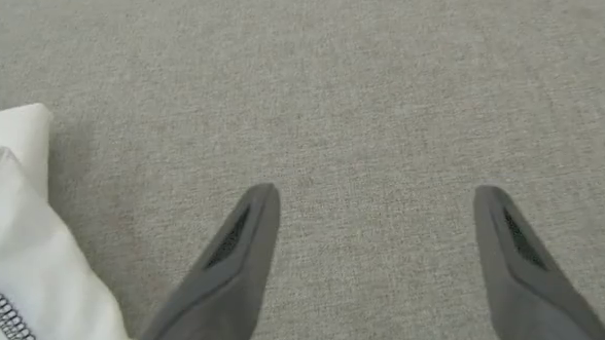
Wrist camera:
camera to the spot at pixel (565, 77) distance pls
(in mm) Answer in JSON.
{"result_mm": 231}
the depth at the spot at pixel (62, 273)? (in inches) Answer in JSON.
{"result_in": 8.2}
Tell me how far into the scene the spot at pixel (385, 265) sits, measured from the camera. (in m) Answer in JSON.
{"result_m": 0.202}
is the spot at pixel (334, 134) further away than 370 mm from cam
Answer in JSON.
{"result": false}
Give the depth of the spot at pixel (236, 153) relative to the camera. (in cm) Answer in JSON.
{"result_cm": 24.8}
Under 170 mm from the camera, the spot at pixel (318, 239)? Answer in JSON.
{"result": false}
